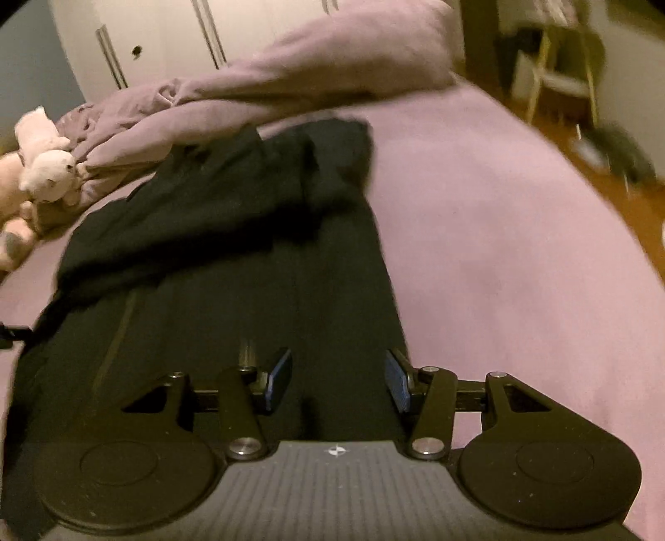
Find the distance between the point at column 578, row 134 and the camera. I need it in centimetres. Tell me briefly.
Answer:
120.0 cm from the camera.
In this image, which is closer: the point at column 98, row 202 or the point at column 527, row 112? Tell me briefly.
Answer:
Closer: the point at column 98, row 202
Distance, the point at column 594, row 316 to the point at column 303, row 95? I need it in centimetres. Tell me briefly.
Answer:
Around 62.1 cm.
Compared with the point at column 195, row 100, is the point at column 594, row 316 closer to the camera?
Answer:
Yes.
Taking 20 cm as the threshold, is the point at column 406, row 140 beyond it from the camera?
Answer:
Yes.
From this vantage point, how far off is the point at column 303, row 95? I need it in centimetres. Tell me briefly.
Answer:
Roughly 55.4 cm from the viewpoint.
